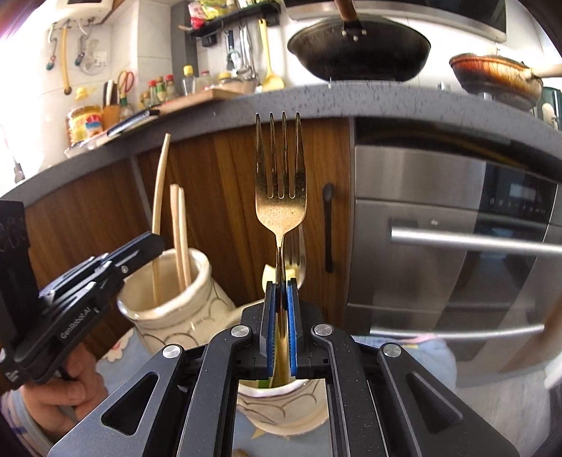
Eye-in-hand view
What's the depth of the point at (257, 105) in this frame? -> Its depth is about 26.3 centimetres.
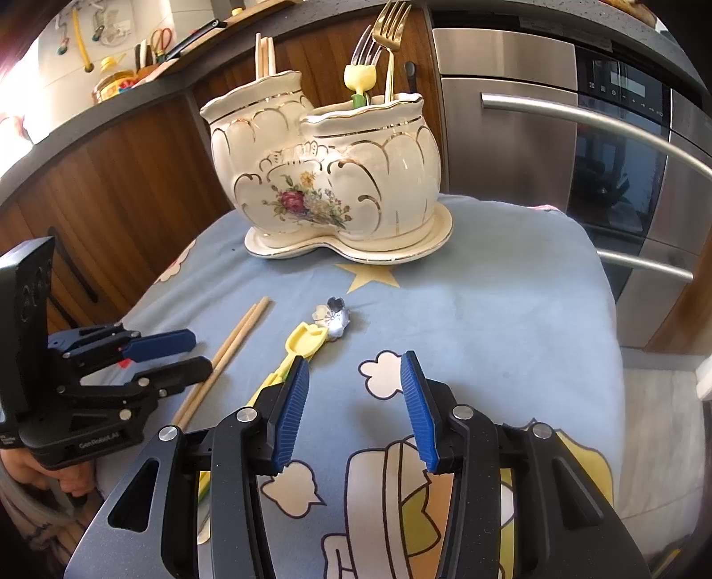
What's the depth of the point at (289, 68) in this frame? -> Its depth is about 31.9 centimetres.
